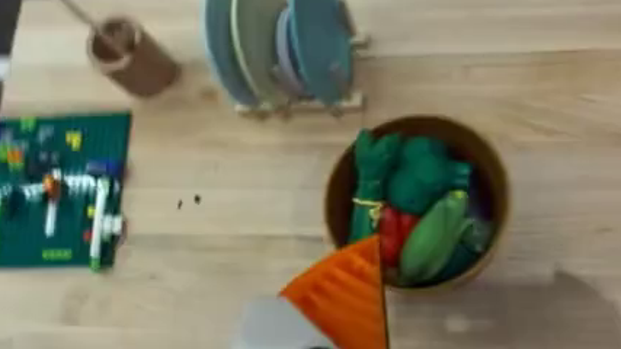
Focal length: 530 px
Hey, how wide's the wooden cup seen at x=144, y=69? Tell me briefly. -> 5.3 centimeters
